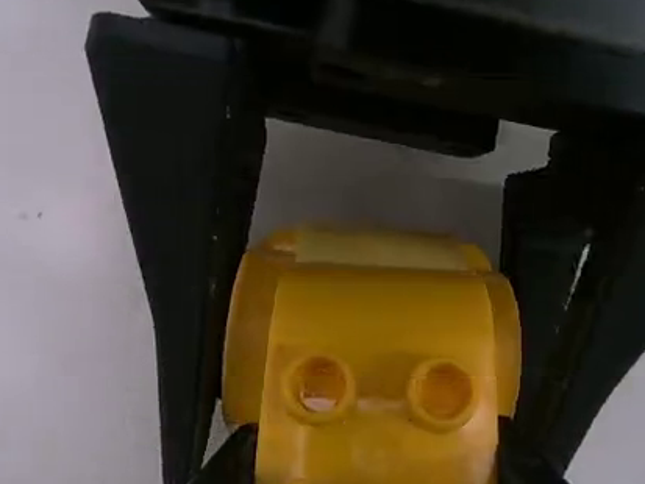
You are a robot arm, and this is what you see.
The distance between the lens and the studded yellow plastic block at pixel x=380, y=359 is 3 inches.
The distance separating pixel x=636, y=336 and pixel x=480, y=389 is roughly 1 inch.
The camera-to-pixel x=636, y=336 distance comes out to 4 inches.
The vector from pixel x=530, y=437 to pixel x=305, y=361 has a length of 2 inches.
